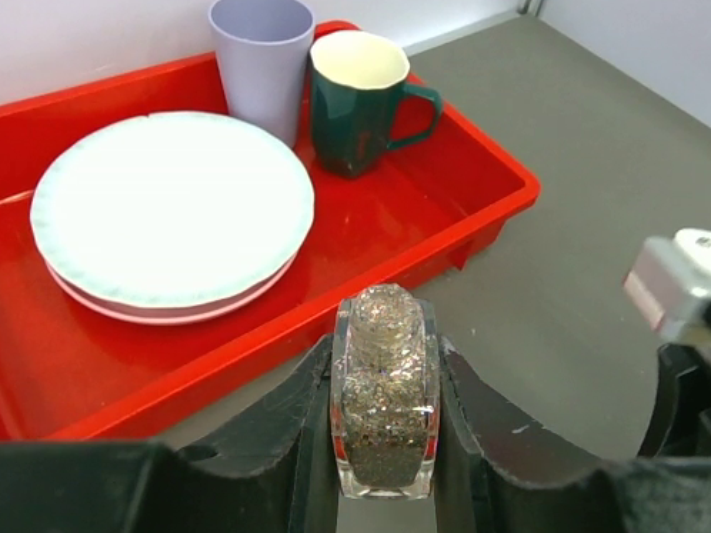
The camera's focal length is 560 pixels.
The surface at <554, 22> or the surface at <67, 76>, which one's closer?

The surface at <67, 76>.

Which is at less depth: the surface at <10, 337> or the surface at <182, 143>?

The surface at <10, 337>.

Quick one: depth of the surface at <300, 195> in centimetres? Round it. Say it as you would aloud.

Forty-six centimetres.

